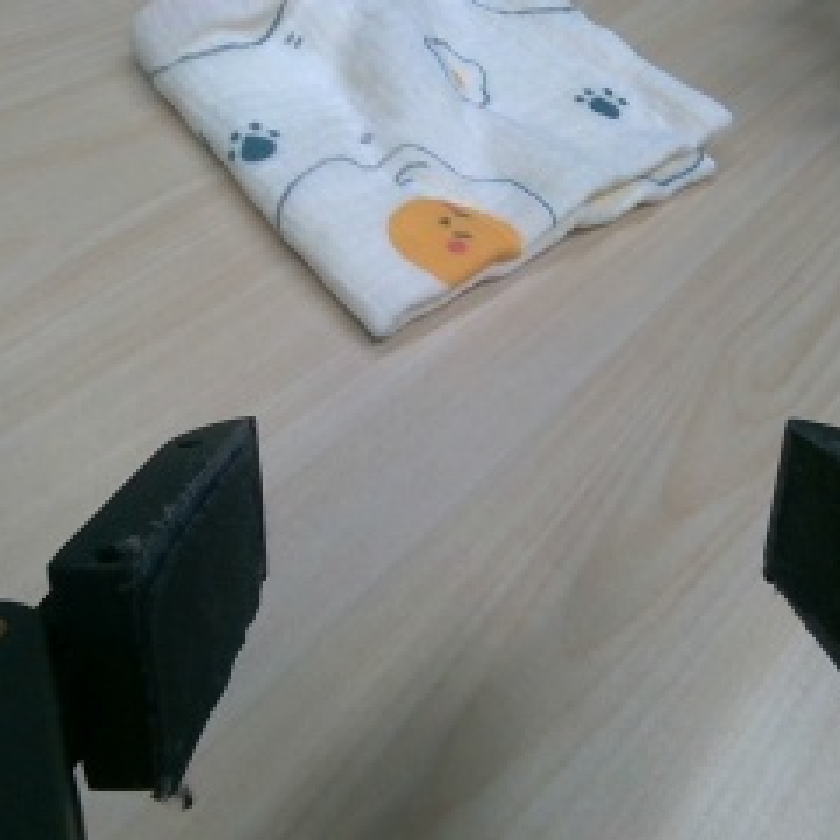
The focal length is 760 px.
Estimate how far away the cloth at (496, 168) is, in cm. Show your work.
True size ≈ 15.7 cm
Edge pixels: (229, 168), (712, 168)
Size in the image = 712 - 229 = 483 px
Depth = focal length · true size / size in the image = 760 · 15.7 / 483 = 24.7 cm
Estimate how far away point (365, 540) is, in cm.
16.3
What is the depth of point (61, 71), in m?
0.240
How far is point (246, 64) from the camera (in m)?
0.231
